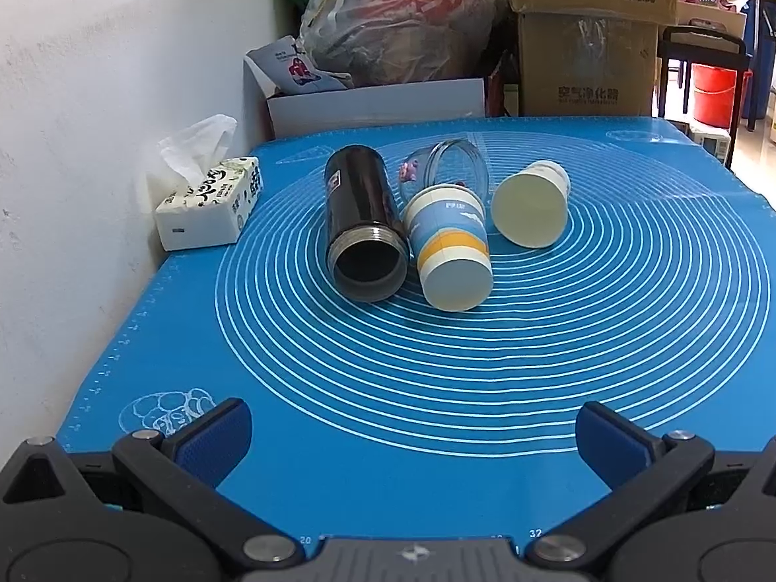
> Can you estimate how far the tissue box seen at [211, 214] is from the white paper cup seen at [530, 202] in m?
It comes to 0.317 metres.
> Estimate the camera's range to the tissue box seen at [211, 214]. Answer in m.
It's 0.474 metres away.
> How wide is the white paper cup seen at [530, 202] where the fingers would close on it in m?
Best guess: 0.068 metres.
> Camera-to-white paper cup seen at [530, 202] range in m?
It's 0.419 metres away.
